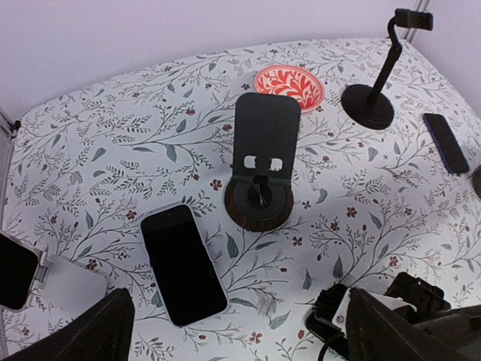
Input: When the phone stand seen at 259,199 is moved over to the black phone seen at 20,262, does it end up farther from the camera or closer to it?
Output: Closer
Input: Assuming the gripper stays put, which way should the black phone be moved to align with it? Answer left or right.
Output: Right
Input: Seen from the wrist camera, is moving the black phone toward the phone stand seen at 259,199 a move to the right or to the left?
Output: Right
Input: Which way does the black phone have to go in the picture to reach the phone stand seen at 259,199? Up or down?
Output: Up
